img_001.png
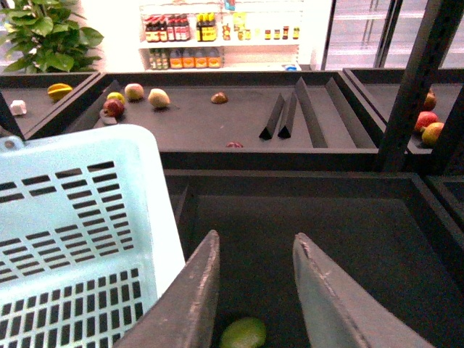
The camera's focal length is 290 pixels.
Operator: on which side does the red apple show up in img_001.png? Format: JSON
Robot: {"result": "left"}
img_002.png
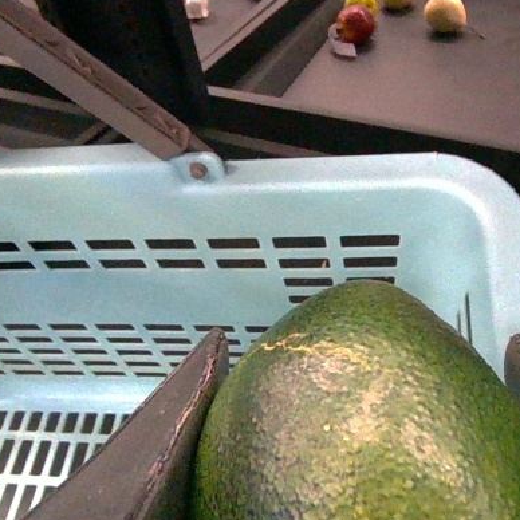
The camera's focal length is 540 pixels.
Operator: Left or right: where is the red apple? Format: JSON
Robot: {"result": "right"}
